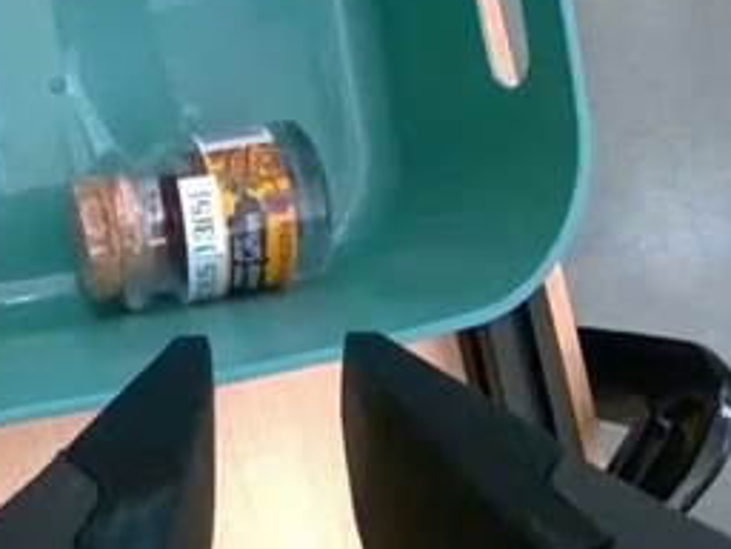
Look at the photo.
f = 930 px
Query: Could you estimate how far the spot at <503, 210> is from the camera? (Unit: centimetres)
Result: It's 21.8 centimetres away.
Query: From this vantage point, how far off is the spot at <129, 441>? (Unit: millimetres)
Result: 75 millimetres, roughly.
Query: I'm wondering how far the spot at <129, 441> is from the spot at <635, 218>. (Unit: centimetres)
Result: It's about 127.0 centimetres.
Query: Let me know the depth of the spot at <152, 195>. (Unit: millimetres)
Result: That's 213 millimetres.
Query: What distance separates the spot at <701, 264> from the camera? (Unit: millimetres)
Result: Looks like 1324 millimetres.
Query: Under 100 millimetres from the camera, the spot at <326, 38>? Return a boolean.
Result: False
